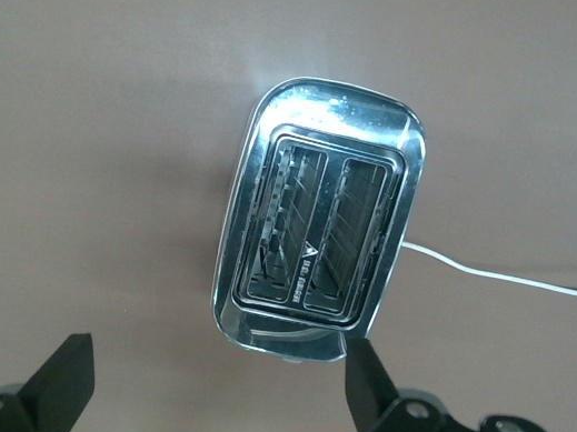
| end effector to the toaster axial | 21.0 centimeters. |
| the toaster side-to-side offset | Right by 7.3 centimeters. |
